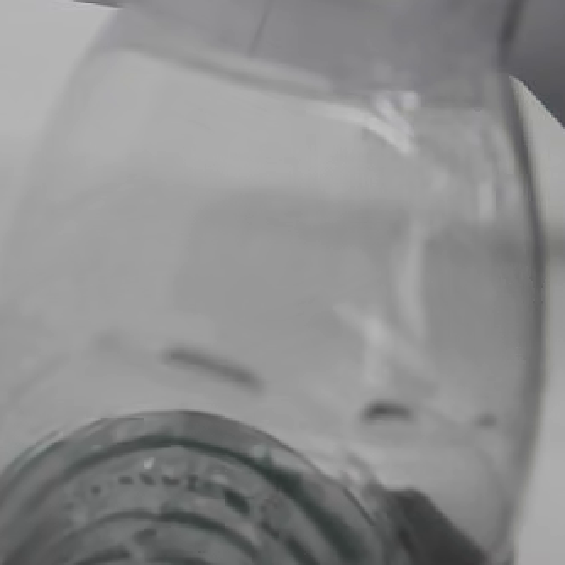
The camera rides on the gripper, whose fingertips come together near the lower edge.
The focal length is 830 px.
The camera is separated from the bottle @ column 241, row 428 by 0.24 m.
Aligning the TCP with the bottle requires a shift to the right.
